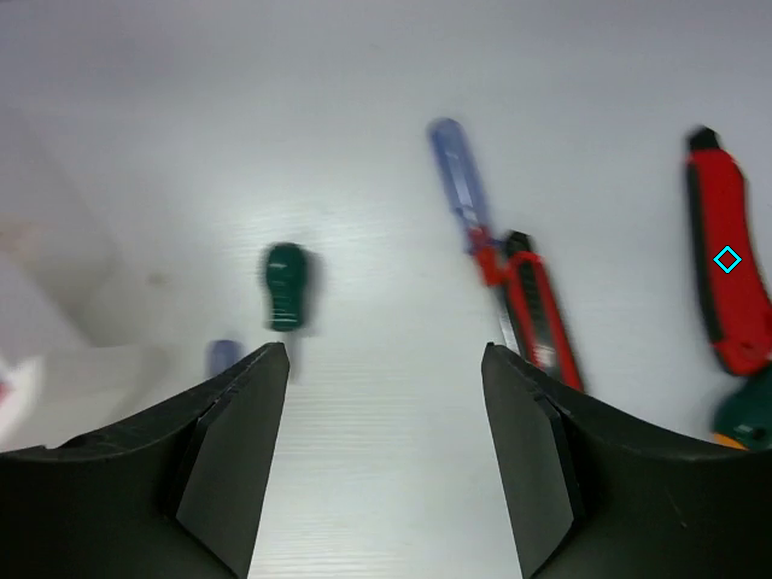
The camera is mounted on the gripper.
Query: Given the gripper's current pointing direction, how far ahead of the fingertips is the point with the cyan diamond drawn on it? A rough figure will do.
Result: 0.12m
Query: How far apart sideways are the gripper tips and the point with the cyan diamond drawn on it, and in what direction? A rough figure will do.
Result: right by 0.21m
